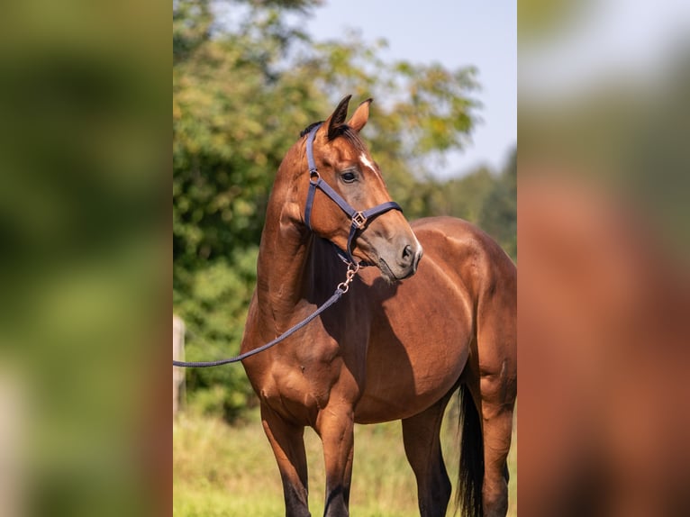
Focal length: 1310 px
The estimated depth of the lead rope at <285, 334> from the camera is 4.51 m.
